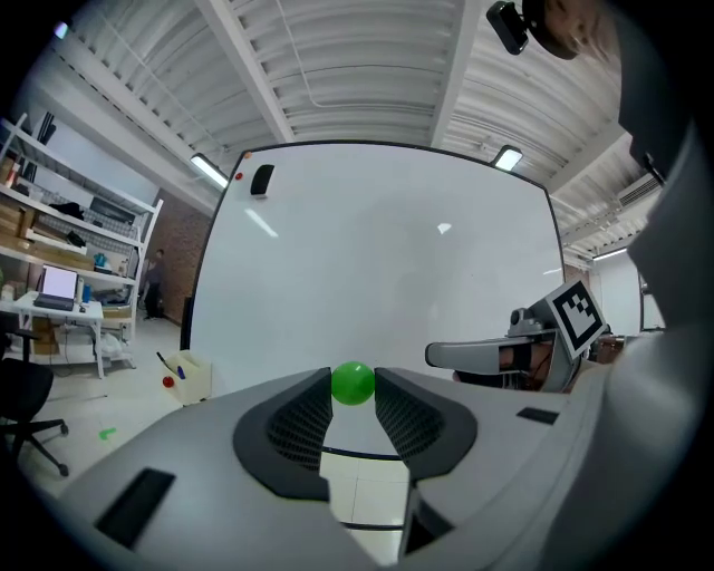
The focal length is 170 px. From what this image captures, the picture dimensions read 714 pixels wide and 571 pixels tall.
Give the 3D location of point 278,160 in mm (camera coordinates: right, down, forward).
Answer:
(-264, -420, 467)

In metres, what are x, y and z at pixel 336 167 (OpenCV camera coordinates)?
(-0.059, -0.345, 0.444)

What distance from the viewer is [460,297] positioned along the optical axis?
0.37 meters

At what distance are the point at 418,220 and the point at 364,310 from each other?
0.874 ft

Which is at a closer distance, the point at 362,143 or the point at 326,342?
the point at 326,342

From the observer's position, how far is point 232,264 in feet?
1.36

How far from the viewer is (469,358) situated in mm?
138

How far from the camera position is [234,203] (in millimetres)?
449

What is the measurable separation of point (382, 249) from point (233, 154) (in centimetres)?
287.1

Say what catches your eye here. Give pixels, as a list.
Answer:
- small green ball magnet [353,384]

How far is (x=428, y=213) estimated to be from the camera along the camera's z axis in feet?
1.33

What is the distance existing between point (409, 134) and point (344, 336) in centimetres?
215.6

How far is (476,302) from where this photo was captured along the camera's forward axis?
1.189ft

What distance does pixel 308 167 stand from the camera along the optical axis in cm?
45.1

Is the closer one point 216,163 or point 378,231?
point 378,231

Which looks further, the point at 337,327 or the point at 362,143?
the point at 362,143

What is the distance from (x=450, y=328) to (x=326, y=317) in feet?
0.95

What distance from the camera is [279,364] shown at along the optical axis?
36.4 centimetres
